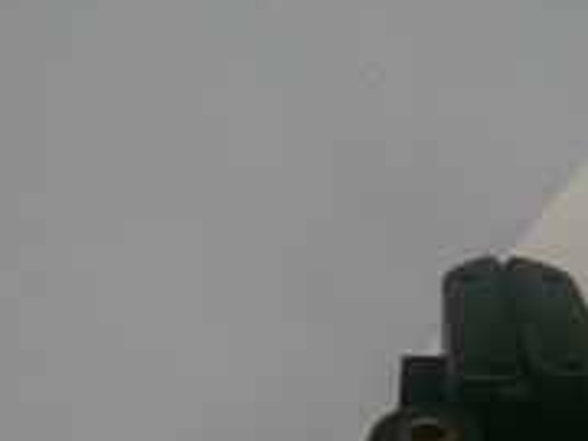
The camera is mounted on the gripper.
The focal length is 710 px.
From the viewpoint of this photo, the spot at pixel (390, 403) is 14.2 cm away.
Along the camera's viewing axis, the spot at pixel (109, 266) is 17.6 cm out.
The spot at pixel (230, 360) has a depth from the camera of 15.6 cm.
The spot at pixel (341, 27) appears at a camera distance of 22.4 cm.
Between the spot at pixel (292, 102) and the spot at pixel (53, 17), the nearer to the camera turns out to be the spot at pixel (292, 102).
